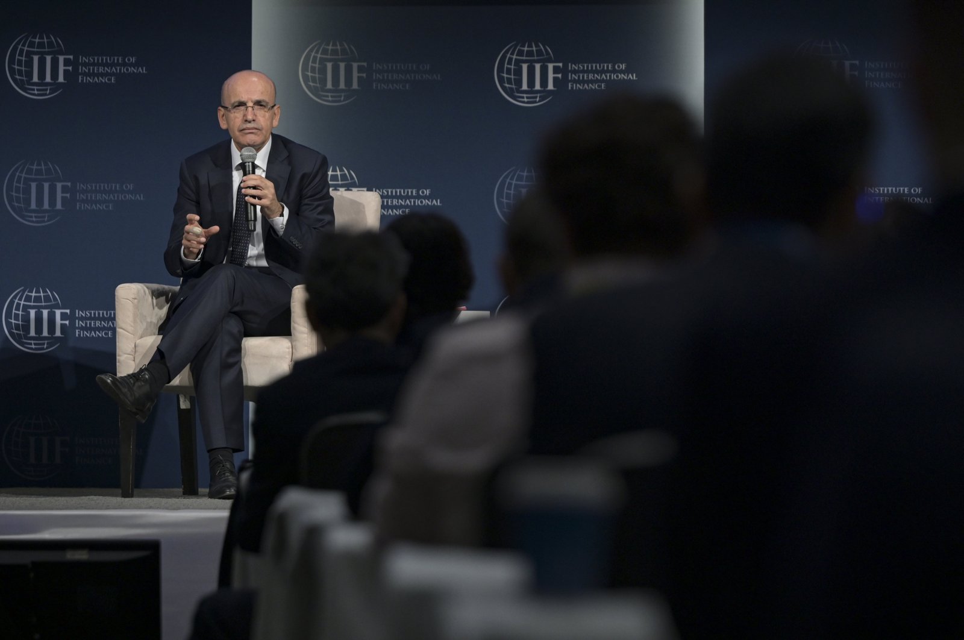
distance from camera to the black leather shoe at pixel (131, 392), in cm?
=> ~493.3 cm
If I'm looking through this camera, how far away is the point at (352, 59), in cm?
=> ~648.2 cm
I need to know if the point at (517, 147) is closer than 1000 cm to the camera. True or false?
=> true
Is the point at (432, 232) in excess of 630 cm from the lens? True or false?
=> false
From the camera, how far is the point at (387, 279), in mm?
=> ~3218 mm
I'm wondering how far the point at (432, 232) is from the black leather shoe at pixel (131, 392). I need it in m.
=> ~1.818 m
